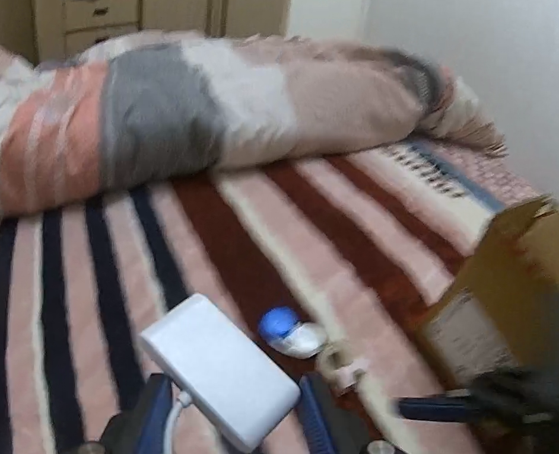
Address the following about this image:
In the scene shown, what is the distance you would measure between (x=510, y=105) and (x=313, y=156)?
1.877 m

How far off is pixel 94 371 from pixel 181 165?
356mm

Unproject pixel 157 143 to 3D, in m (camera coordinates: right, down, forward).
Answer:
(-0.173, -0.127, 0.502)

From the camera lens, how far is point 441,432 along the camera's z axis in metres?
0.283

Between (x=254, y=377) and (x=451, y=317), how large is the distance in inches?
10.82

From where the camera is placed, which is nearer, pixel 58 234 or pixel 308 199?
pixel 58 234

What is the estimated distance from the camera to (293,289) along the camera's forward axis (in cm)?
40.0

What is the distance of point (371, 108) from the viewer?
73.9cm

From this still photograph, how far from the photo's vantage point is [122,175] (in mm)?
502

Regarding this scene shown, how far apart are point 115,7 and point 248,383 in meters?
2.100

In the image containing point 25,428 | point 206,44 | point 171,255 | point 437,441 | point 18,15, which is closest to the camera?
point 25,428

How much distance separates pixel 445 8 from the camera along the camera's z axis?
203.0 cm

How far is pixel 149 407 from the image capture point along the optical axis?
84mm

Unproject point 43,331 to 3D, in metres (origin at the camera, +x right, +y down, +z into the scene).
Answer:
(-0.242, 0.100, 0.306)

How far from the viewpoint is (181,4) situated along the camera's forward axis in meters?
1.707

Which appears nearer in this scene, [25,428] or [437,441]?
[25,428]

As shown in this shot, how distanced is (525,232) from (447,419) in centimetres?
28.1

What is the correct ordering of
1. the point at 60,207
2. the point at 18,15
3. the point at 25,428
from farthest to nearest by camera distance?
the point at 18,15, the point at 60,207, the point at 25,428

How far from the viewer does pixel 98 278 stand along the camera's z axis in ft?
1.240

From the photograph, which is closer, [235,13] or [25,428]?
[25,428]

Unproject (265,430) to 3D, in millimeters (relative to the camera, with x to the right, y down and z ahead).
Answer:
(-3, 67, 108)

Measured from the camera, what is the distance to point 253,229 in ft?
1.589

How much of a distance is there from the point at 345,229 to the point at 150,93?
36.0 centimetres
